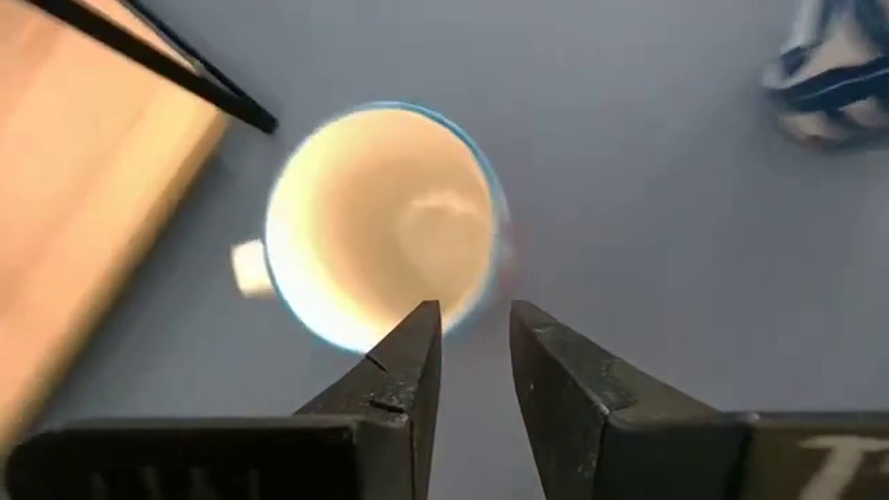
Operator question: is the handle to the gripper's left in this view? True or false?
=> true
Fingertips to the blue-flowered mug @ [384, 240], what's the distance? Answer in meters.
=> 0.078 metres
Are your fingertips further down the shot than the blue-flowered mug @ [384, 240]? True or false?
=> true
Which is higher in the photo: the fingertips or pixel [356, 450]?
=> the fingertips
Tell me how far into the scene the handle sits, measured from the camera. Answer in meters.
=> 0.257 metres
